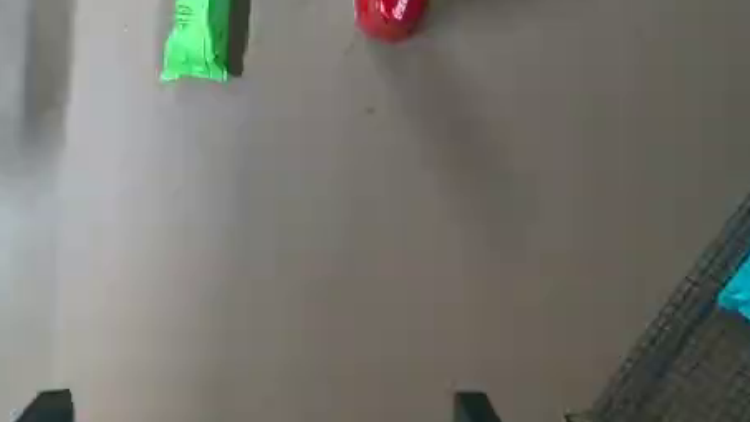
Is it wrong to say that the green snack sits left of the red cola bottle seen at column 393, row 2 from the camera's point of view?
no
To stop the green snack from being pushed sideways into the red cola bottle seen at column 393, row 2, which side of the green snack should a stopper go on, left or right, as the camera sees it?
right
